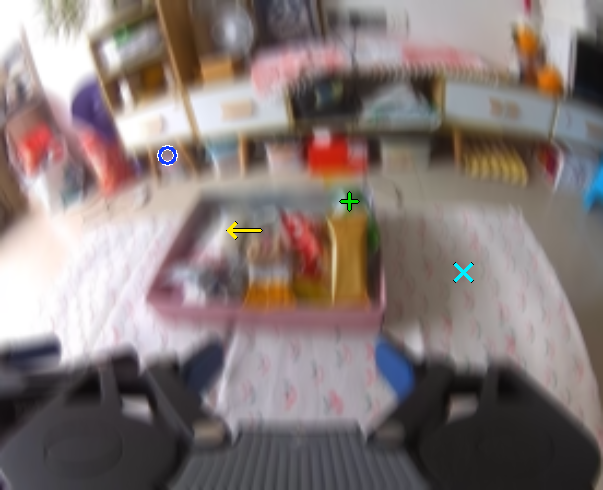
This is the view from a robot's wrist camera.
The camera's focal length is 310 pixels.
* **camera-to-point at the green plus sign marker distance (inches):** 14
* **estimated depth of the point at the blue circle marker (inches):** 48
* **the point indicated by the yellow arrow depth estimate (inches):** 14
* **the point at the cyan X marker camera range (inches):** 13
